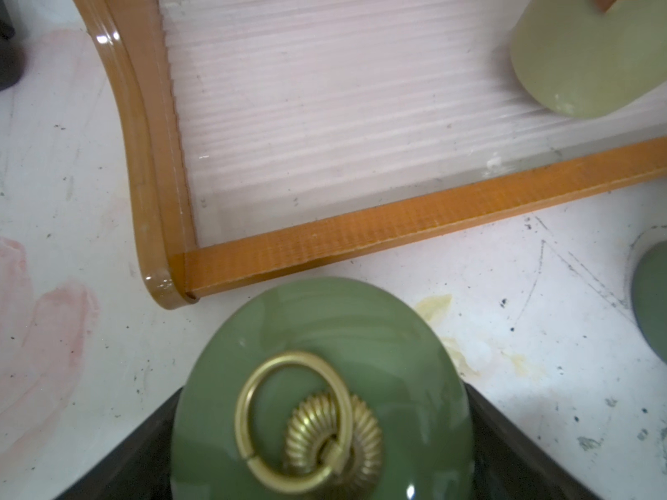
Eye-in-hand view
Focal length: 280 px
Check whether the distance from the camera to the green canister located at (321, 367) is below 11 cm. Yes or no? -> yes
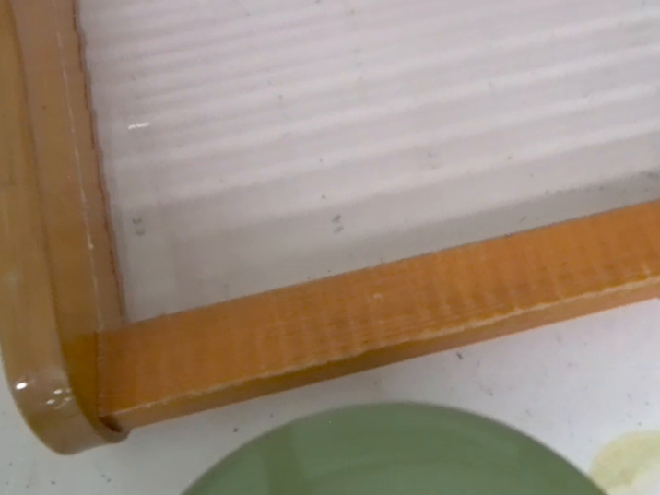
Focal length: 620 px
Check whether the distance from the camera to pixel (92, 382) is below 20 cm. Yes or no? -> yes
